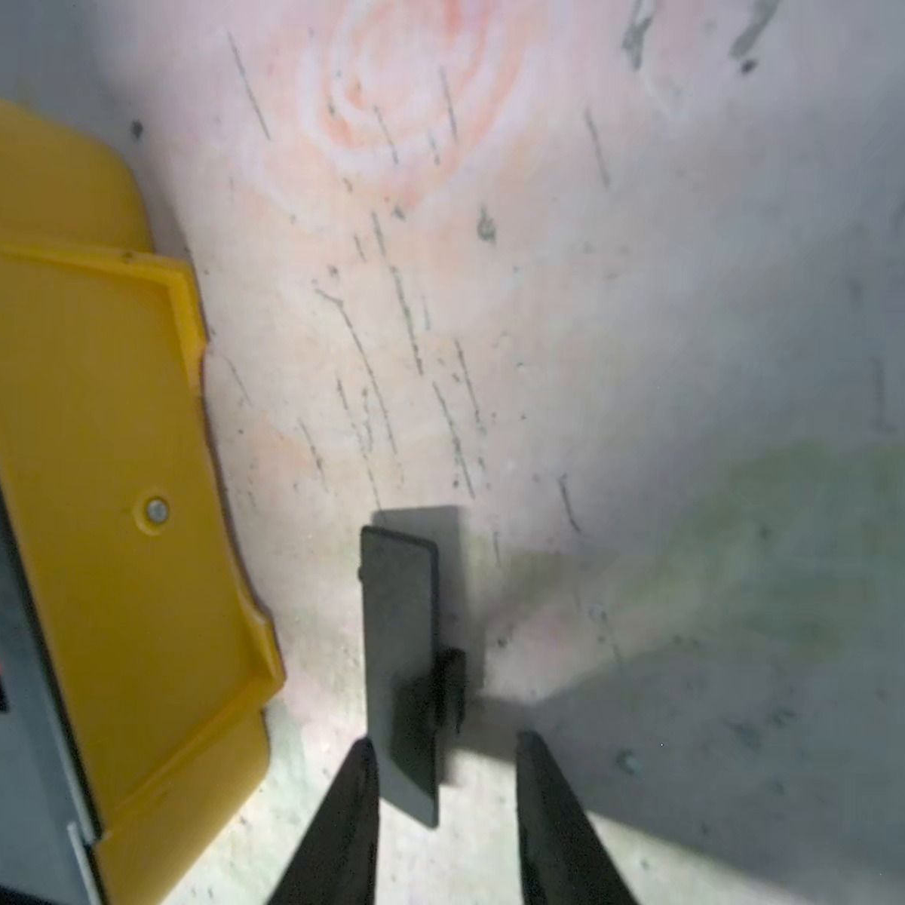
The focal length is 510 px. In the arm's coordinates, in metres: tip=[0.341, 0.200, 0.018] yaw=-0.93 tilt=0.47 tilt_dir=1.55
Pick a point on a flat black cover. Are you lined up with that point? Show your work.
Flat black cover: at (402, 627)
Going straight down, the gripper lands at: (439, 753)
Error right in the image ≈ -0.007 m
Error up in the image ≈ 0.022 m
Image right, in the arm's axes = (cos(yaw), sin(yaw)) = (cos(-0.93), sin(-0.93)) = (0.598, -0.802)
Image up, in the arm's axes = (-sin(yaw), cos(yaw)) = (0.802, 0.598)
Move = error right * image right + error up * image up = -0.007 * (0.598, -0.802) + 0.022 * (0.802, 0.598) = (0.013, 0.019) m
New position = tip + move = (0.341, 0.200) + (0.013, 0.019) = (0.354, 0.219) m
Distance to move = sqrt(0.013^2 + 0.019^2) = 0.023 m
Lined up (within 0.02 m)? 0.023 >= 0.02, so no
